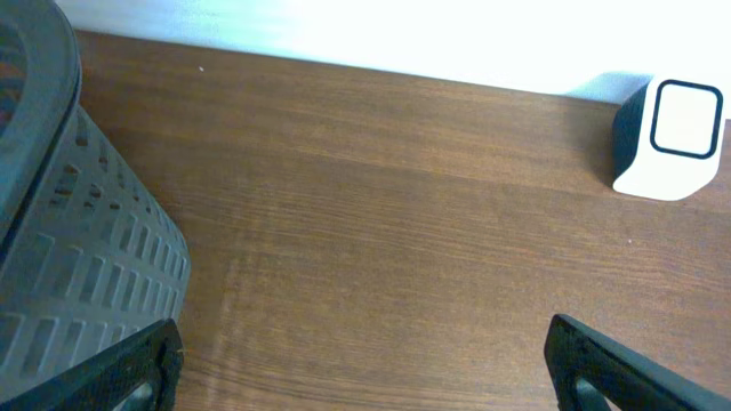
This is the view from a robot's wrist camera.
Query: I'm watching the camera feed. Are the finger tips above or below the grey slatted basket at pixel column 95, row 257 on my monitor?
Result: Below
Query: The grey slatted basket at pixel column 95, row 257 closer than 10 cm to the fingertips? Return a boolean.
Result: False
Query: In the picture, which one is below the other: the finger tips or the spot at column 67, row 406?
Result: The spot at column 67, row 406
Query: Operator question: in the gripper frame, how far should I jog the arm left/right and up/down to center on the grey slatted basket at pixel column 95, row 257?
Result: Left 16.3 cm, then down 5.3 cm
